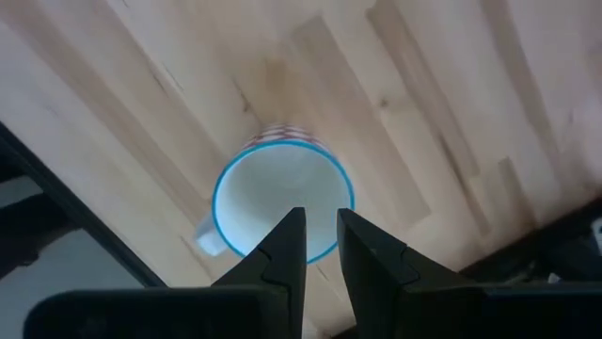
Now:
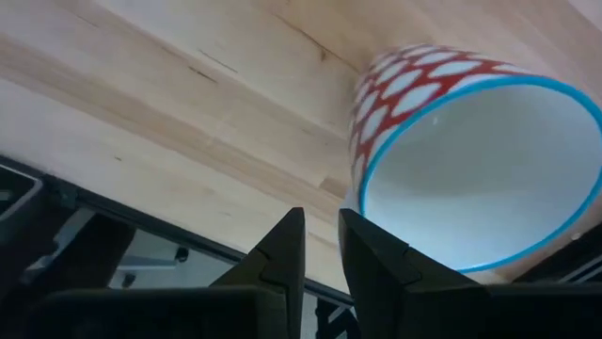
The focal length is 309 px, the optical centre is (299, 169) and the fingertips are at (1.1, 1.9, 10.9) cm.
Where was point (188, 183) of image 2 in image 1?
[103, 155]
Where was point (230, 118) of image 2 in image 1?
[163, 120]
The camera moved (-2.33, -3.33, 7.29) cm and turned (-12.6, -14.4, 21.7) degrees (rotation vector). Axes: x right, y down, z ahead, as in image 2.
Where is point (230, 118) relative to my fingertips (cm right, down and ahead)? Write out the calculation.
Match in image 1: (163, 120)
Lens distortion: small
Corrected for the turn = (163, 120) rotated by (12.6, 14.4, -21.7) degrees = (223, 94)
Disparity in y = 94 − 118 = -24 px
Pixels from centre = 94 − 169 = -75 px
Depth = (focal length × move down − pixels from centre × move ahead) / disparity = (309 × (-3.33) − (-75) × 7.29) / (-24) = (-1028.97 − (-546.75)) / (-24) = -482.22 / (-24) = 20.1 cm
Right of the camera = (x − centre x) × depth / focal length = (230 − 299) × 20.1 / 309 = -4.5 cm
Down from the camera = (y − centre y) × depth / focal length = (118 − 169) × 20.1 / 309 = -3.3 cm
Offset = (right, down, depth) − fingertips = (-4.5, -3.3, 20.1) − (1.1, 1.9, 10.9) = (-5.6, -5.2, 9.2) cm
Between the fingers? no
